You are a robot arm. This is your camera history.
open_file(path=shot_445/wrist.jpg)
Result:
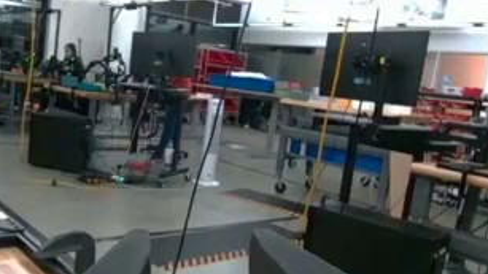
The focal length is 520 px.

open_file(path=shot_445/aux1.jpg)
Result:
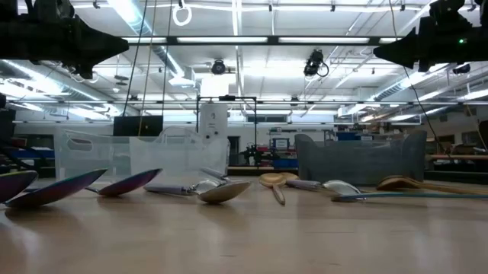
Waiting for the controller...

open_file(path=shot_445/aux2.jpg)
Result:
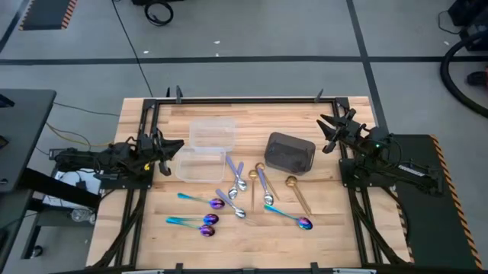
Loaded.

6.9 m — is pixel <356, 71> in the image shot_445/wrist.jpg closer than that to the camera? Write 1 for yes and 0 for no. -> 1
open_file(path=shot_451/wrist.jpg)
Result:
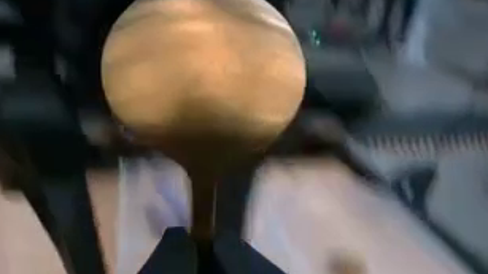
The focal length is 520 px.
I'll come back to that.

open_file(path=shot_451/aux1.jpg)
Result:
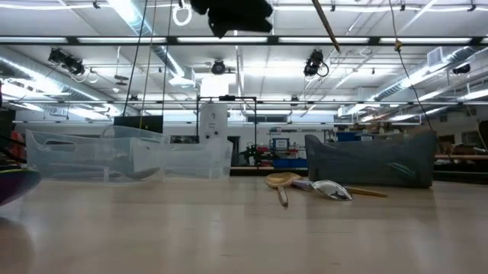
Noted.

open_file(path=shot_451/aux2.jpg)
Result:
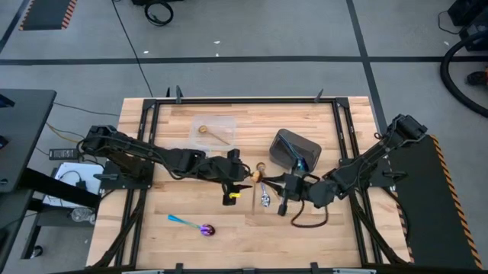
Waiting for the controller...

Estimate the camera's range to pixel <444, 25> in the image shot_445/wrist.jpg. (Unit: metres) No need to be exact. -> About 5.8 m
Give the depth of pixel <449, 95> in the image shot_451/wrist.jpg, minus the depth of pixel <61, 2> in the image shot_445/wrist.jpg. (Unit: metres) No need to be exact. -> -1.3 m
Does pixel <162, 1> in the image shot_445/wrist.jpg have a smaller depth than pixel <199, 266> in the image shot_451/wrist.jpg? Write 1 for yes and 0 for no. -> 0
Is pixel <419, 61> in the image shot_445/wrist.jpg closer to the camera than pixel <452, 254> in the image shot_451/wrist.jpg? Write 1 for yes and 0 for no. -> 0
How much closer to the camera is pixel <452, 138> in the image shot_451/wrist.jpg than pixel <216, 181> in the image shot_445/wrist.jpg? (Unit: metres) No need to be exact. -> 2.2 m
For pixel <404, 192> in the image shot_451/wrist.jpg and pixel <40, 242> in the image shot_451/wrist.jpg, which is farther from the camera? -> Pixel <404, 192> in the image shot_451/wrist.jpg
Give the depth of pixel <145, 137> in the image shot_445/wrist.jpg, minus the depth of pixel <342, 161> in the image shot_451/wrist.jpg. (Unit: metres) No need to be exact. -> 4.7 m
